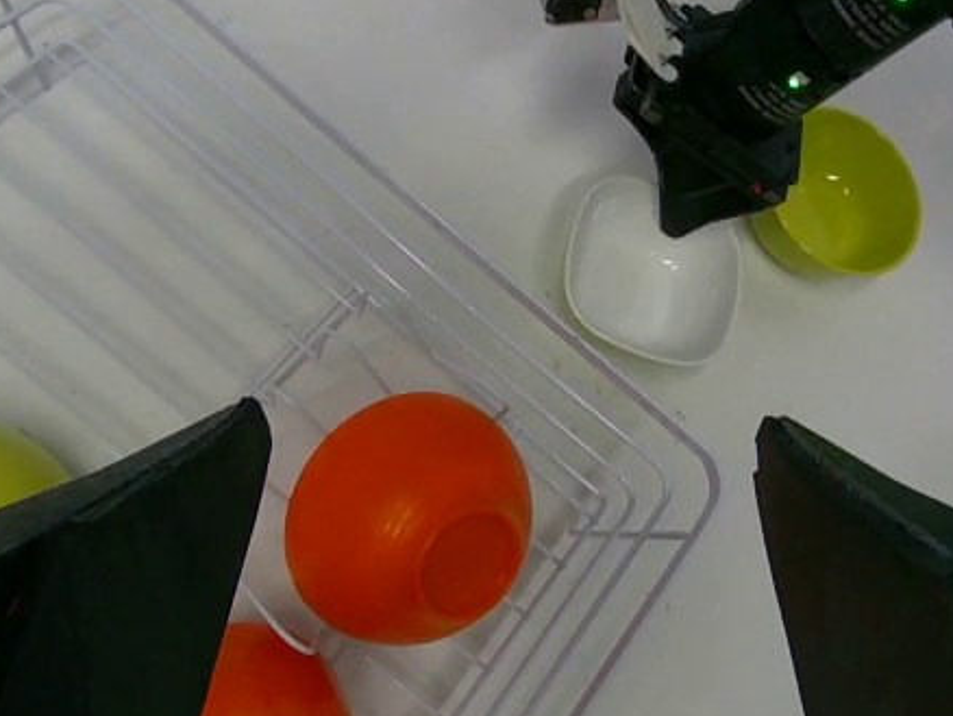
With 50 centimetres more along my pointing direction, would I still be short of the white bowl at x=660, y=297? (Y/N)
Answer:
N.
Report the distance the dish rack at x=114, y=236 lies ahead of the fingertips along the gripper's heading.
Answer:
22.4 centimetres.
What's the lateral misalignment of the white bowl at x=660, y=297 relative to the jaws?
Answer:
7.3 centimetres right.
